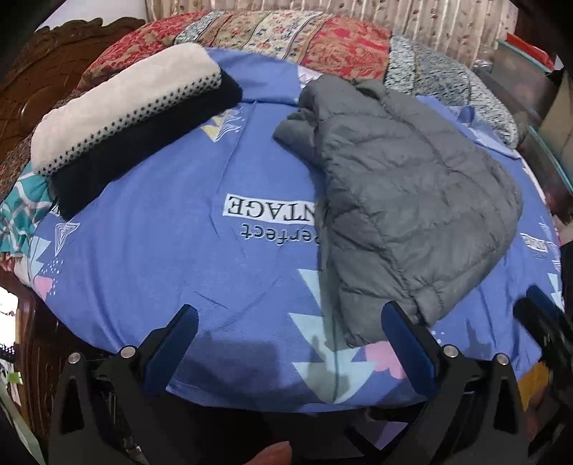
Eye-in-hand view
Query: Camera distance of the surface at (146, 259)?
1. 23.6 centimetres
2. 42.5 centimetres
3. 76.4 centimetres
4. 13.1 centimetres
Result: 1.
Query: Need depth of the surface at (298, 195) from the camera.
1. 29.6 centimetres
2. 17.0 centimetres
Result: 1.
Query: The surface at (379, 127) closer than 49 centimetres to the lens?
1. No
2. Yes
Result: 2.
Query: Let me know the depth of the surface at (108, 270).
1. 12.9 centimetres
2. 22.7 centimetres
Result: 2.
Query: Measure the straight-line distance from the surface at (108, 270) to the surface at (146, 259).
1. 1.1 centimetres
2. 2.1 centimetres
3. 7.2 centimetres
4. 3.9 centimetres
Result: 3.
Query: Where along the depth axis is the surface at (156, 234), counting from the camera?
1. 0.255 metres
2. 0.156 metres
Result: 1.
